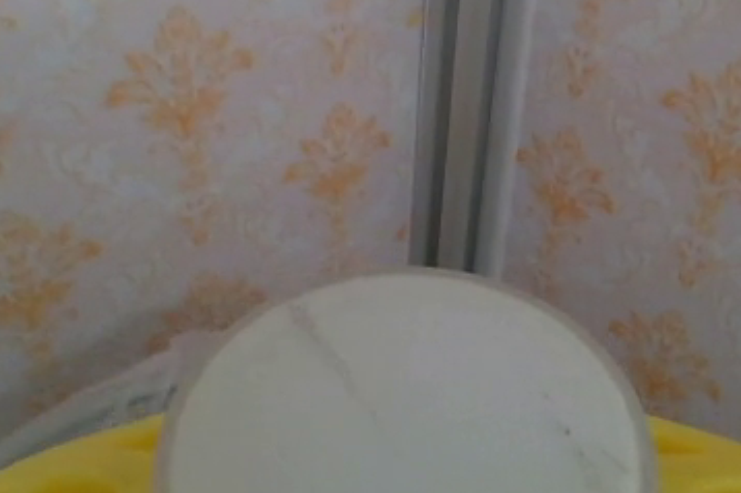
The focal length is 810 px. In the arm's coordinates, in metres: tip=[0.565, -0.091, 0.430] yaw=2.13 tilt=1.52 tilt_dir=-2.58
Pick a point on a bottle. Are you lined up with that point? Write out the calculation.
Bottle: pixel (406, 448)
Where the gripper would land if lowered straight down: (421, 444)
Gap right in the picture ≈ -0.001 m
Gap up in the picture ≈ -0.019 m
Picture right, in the arm's axes = (cos(yaw), sin(yaw)) = (cos(2.13), sin(2.13)) = (-0.531, 0.848)
Picture up, in the arm's axes = (-sin(yaw), cos(yaw)) = (-0.848, -0.531)
Move = gap right · picture right + gap up · picture up = -0.001 · (-0.531, 0.848) + (-0.019) · (-0.848, -0.531) = (0.017, 0.009) m
Target = tip + move = (0.565, -0.091) + (0.017, 0.009) = (0.582, -0.082) m
Length of the move = √(0.017² + 0.009²) = 0.019 m
Lined up (within 0.02 m)? 0.019 < 0.02, so yes
